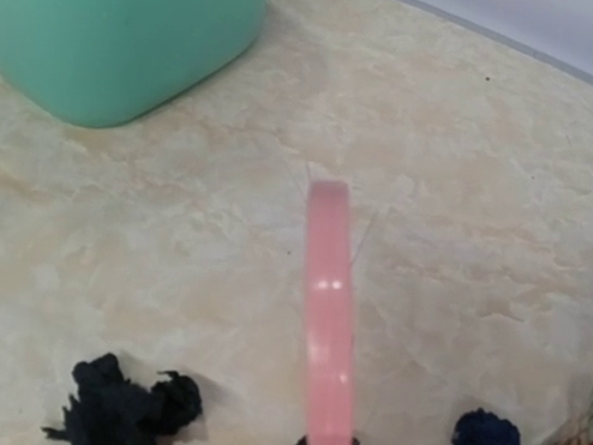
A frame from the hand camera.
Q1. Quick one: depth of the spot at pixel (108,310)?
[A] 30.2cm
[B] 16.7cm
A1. A

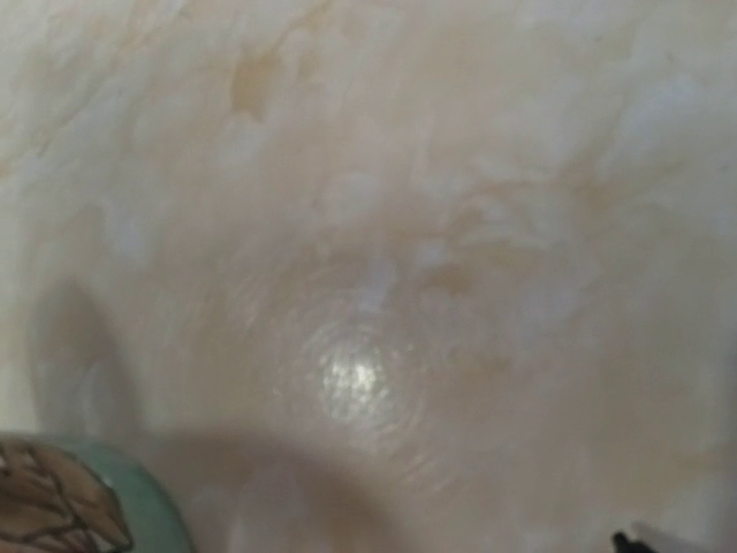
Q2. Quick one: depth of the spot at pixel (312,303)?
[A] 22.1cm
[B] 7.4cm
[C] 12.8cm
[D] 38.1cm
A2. C

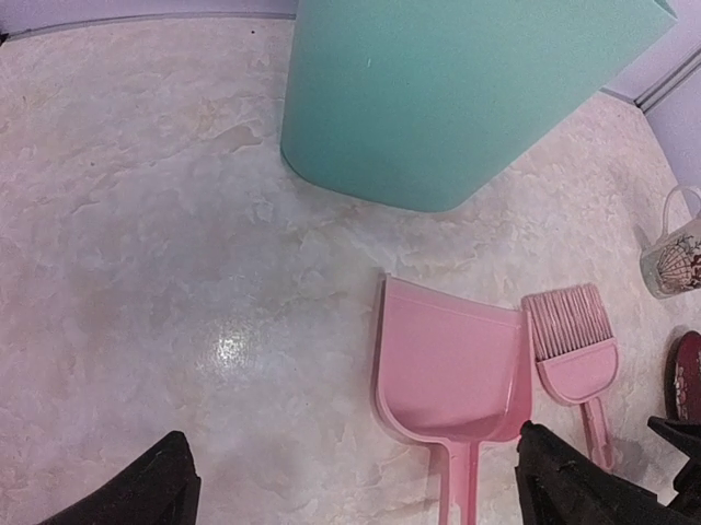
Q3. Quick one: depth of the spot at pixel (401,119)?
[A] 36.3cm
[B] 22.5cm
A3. B

